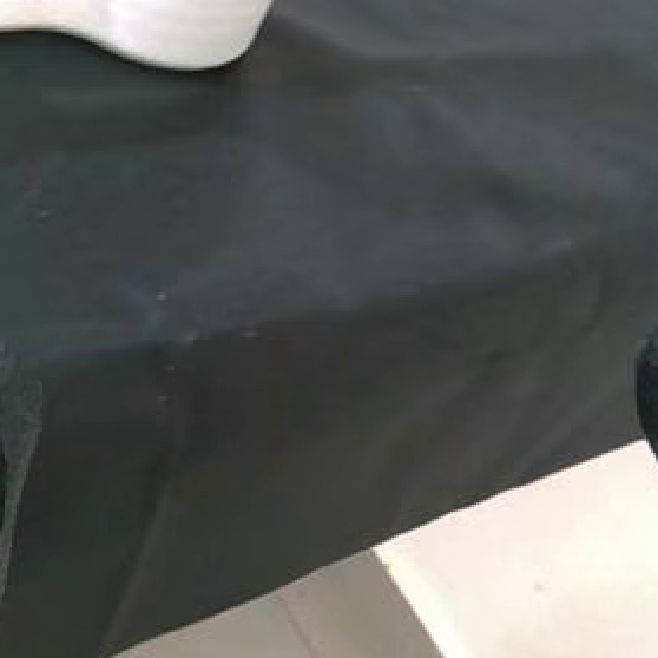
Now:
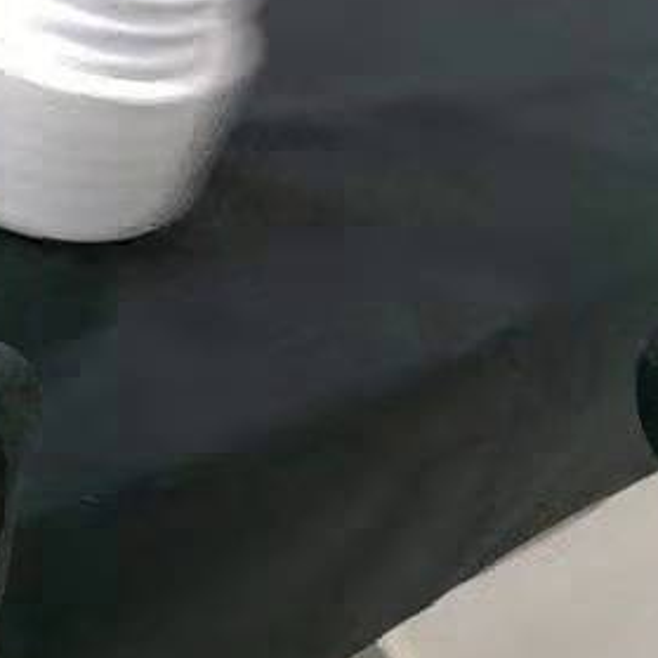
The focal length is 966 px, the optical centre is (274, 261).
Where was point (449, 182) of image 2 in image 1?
[507, 87]
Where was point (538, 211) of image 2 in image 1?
[587, 118]
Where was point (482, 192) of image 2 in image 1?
[537, 98]
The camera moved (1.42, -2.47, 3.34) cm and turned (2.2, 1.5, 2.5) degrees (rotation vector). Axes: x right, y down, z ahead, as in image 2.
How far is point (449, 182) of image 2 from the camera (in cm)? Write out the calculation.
Same point in image 1: (507, 87)
Lens distortion: small
Corrected for the turn = (507, 87) rotated by (-2.2, -1.5, -2.5) degrees = (472, 117)
Shift in y = 117 - 182 = -65 px
Pixels from centre = 117 - 261 = -144 px
Depth = (focal length · move down - pixels from centre · move ahead) / shift = (966 · (-2.47) - (-144) · 3.34) / (-65) = (-2386.02 - (-480.96)) / (-65) = -1905.06 / (-65) = 29.3 cm
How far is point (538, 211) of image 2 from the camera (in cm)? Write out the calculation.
Same point in image 1: (587, 118)
Lens distortion: small
Corrected for the turn = (587, 118) rotated by (-2.2, -1.5, -2.5) degrees = (552, 144)
Shift in y = 144 - 211 = -67 px
Pixels from centre = 144 - 261 = -117 px
Depth = (focal length · move down - pixels from centre · move ahead) / shift = (966 · (-2.47) - (-117) · 3.34) / (-67) = (-2386.02 - (-390.78)) / (-67) = -1995.24 / (-67) = 29.8 cm
